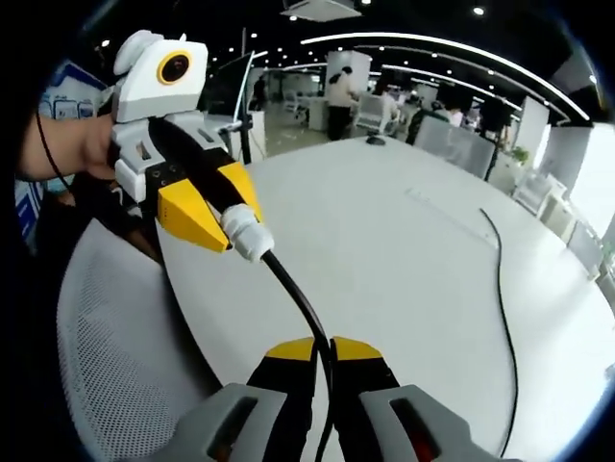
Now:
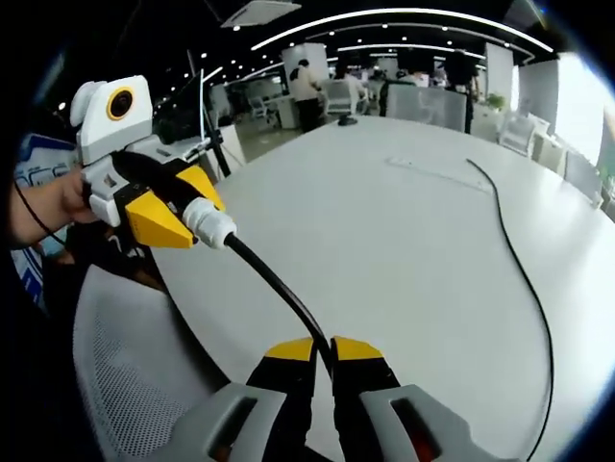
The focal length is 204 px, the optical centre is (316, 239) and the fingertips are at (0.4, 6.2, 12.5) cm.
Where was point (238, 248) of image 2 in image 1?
[271, 264]
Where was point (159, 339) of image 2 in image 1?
[148, 314]
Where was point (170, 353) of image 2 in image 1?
[157, 333]
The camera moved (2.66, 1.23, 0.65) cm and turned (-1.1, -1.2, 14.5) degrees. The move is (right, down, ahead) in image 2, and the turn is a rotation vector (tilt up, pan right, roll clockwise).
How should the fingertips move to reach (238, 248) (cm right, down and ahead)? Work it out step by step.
In image 1: (271, 264)
Lens distortion: too large to triangulate
Depth by eye ≈ 9.8 cm
Right of the camera ≈ -4.0 cm
Down from the camera ≈ 0.5 cm
Offset = (right, down, depth) − fingertips = (-4.0, 0.5, 9.8) − (0.4, 6.2, 12.5) = (-4.4, -5.7, -2.7) cm
Is that point where the fingertips would close? no
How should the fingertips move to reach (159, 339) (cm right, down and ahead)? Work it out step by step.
In image 1: (148, 314)
Lens distortion: too large to triangulate
Depth by eye ≈ 20.9 cm
Right of the camera ≈ -23.4 cm
Down from the camera ≈ 14.8 cm
Offset = (right, down, depth) − fingertips = (-23.4, 14.8, 20.9) − (0.4, 6.2, 12.5) = (-23.8, 8.6, 8.4) cm
Is that point where the fingertips would close? no
